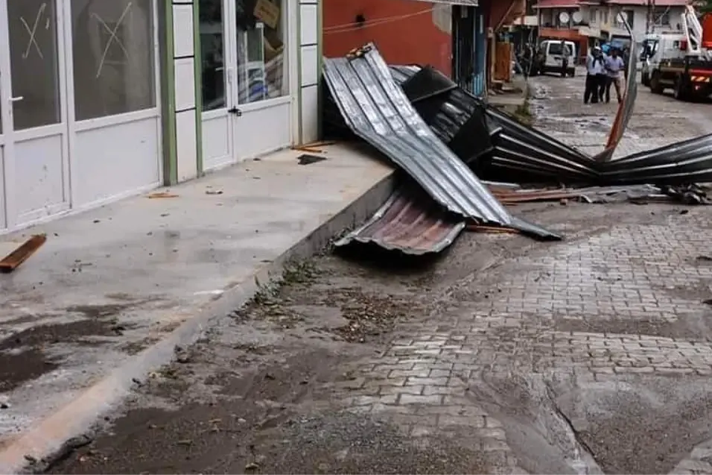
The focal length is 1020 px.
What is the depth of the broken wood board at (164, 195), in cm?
960.2
